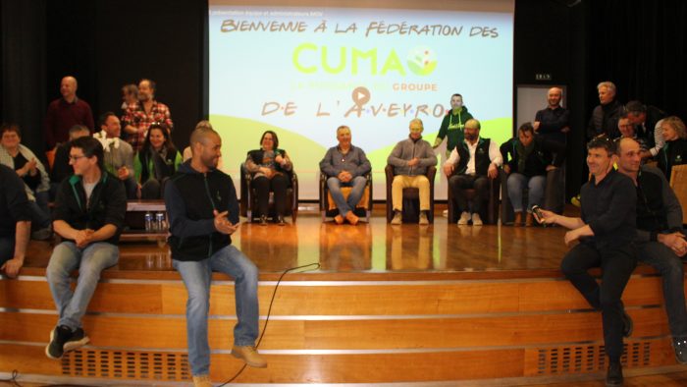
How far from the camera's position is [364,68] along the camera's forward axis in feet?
30.0

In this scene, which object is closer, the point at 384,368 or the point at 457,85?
the point at 384,368

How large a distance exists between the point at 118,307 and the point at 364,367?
134 cm

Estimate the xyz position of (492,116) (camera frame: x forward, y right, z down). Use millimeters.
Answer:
(9273, 1836, -951)

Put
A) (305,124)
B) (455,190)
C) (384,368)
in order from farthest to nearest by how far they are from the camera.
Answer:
1. (305,124)
2. (455,190)
3. (384,368)

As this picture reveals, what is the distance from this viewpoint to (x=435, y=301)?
3.96 meters

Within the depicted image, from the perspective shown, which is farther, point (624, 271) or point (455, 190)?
point (455, 190)

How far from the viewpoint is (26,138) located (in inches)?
304

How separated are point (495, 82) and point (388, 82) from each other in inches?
52.5

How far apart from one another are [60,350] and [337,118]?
588 centimetres

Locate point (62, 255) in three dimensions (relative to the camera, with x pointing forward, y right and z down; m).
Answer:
(3.89, -1.46, 0.32)

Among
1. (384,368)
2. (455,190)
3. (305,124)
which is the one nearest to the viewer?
(384,368)

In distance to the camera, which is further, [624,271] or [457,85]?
[457,85]

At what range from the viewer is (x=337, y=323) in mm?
3893

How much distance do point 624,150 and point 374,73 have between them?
525cm

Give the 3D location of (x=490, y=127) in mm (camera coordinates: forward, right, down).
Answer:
(9273, 1812, -818)

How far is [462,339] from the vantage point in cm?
396

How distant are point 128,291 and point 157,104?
346 centimetres

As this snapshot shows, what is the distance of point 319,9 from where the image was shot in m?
9.07

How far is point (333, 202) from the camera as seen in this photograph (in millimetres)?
7246

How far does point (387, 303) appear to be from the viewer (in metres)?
3.94

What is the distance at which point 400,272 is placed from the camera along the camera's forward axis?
3.98 metres

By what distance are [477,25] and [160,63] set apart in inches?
154
